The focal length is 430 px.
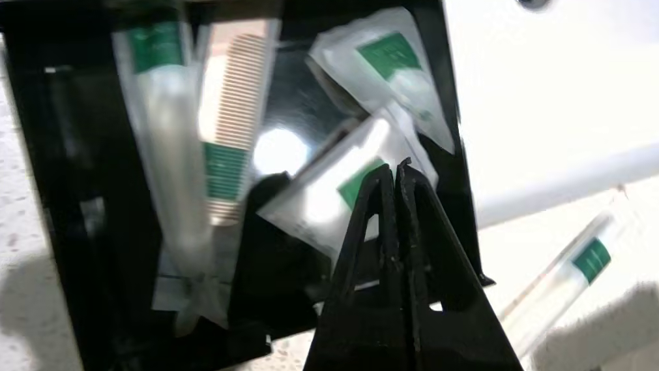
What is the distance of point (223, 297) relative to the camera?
237 millimetres

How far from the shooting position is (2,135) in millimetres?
225

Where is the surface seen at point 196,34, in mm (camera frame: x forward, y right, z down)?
(230, -69, -79)

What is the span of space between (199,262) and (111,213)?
0.05 metres

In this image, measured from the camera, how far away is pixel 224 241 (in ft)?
0.77

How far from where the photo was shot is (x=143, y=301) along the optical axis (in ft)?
0.76

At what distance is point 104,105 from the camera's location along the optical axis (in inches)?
8.91

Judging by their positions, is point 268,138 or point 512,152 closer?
point 268,138

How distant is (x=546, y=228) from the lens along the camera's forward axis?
0.962 feet

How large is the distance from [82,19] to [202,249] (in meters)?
0.12

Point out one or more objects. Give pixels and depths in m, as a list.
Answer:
- slim tube (166, 150): 0.218 m
- packaged comb (234, 110): 0.236 m

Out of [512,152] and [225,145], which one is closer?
[225,145]

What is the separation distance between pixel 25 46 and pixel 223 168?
100mm

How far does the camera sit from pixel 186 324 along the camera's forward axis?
0.748 feet

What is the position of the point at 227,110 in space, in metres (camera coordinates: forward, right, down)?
(0.235, -0.055, -0.041)

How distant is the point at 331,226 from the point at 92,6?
5.61 inches

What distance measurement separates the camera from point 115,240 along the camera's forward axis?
0.23 m

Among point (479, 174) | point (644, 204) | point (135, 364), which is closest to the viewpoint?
point (135, 364)
